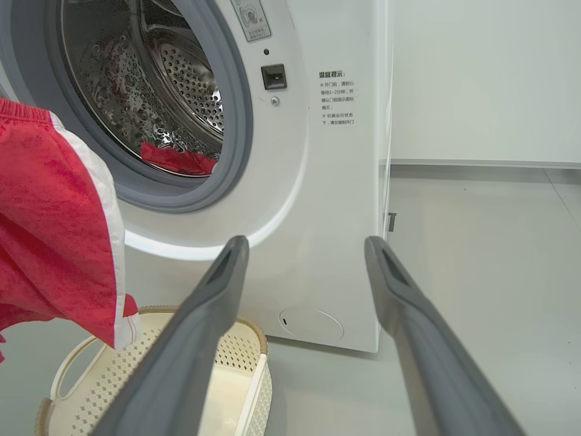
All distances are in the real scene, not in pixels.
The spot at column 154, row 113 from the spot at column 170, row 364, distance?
69.3 centimetres.
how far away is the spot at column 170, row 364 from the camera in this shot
5.9 centimetres.
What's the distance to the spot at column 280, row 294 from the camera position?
41.6 centimetres.
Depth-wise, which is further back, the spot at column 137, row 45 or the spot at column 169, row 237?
The spot at column 137, row 45.
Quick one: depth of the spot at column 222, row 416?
41.1 centimetres.
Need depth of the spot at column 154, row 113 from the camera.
64.8 centimetres.
